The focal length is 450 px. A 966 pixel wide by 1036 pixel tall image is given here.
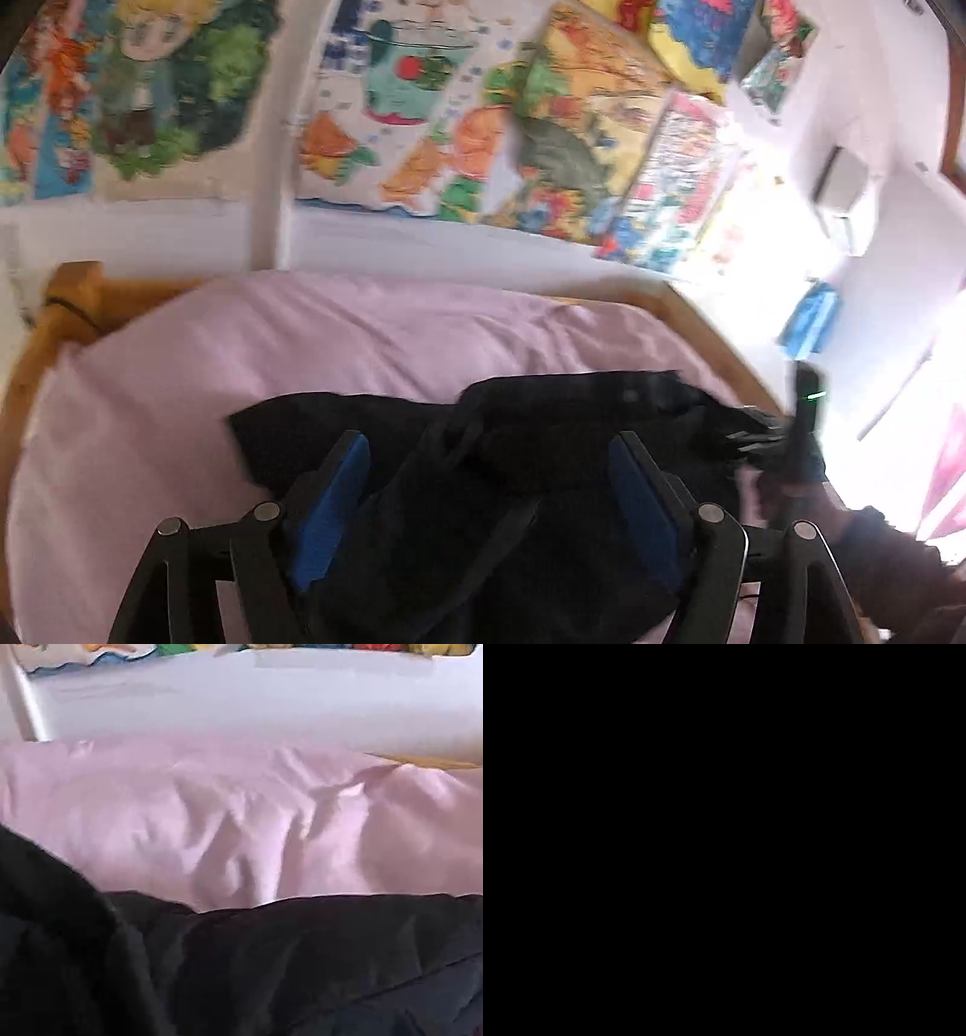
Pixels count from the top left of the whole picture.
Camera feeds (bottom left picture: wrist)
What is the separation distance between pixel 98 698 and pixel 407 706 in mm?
346

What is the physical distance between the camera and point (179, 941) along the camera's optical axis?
17.7 cm

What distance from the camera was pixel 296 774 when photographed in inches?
15.03

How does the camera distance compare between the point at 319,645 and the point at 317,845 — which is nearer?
the point at 317,845

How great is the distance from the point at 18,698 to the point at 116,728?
0.501 ft

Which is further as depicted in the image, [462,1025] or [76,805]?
[76,805]

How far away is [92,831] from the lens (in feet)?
1.145

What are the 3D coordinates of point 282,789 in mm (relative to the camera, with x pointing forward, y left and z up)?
(368, -34, 42)

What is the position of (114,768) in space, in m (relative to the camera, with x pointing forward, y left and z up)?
(0.417, 0.122, 0.071)

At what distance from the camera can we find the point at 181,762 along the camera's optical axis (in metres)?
0.413

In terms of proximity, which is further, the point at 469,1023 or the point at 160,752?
the point at 160,752

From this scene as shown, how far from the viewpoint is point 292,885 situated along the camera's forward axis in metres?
0.299

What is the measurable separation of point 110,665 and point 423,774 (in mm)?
350

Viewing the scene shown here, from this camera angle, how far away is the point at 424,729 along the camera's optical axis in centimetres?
41.6

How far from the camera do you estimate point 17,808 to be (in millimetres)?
364

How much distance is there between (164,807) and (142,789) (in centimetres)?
3.4

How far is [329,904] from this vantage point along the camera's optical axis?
173 mm

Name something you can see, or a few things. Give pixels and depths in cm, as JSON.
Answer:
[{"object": "dark padded jacket", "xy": [316, 967], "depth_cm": 14.8}]
